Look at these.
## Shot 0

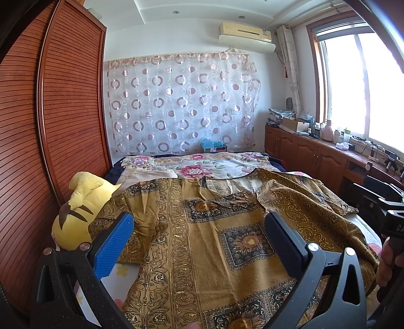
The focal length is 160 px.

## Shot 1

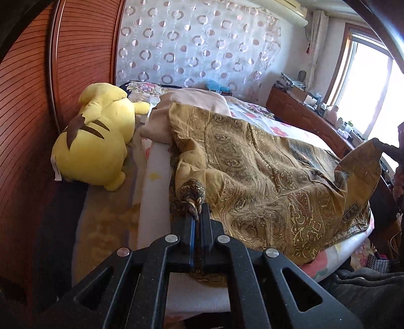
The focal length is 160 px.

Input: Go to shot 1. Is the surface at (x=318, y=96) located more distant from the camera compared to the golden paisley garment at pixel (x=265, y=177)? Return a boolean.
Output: true
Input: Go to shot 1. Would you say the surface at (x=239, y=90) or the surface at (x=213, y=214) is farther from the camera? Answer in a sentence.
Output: The surface at (x=239, y=90) is the more distant one.
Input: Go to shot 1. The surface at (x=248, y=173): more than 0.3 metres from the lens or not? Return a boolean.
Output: false
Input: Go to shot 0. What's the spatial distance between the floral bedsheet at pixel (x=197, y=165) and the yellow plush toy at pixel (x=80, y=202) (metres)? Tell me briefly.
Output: Close to 0.985 metres.
